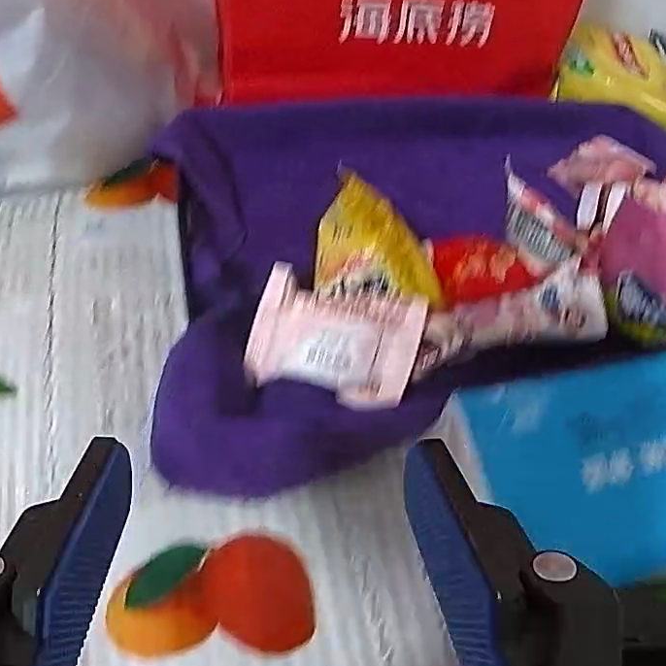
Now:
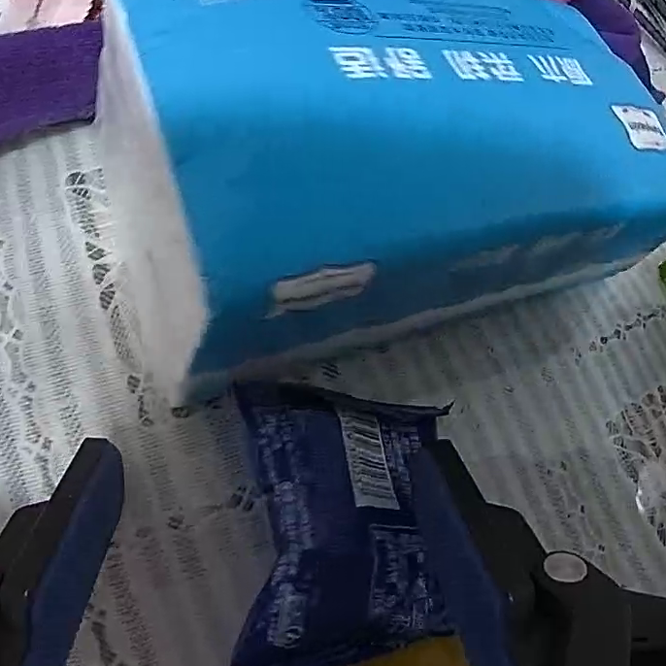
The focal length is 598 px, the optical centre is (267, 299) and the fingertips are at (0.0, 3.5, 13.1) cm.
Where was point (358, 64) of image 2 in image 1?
[595, 478]
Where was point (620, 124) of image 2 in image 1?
out of view
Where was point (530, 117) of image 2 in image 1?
out of view
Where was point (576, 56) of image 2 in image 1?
out of view
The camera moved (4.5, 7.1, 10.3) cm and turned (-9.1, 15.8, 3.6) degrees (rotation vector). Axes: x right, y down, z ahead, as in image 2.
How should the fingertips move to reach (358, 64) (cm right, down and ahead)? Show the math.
Same point in image 1: (595, 478)
Lens distortion: too large to triangulate
Depth ≈ 11.1 cm
Right of the camera ≈ 1.8 cm
Down from the camera ≈ -4.6 cm
Offset = (right, down, depth) - fingertips = (1.8, -4.6, 11.1) - (0.0, 3.5, 13.1) = (1.8, -8.1, -2.0) cm
Between the fingers? no
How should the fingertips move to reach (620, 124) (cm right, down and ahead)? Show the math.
Same point in image 1: out of view, so can't triangulate
Depth ≈ 13.1 cm
Right of the camera ≈ 9.2 cm
Down from the camera ≈ -4.5 cm
Offset = (right, down, depth) - fingertips = (9.2, -4.5, 13.1) - (0.0, 3.5, 13.1) = (9.2, -8.0, 0.0) cm
Between the fingers? no
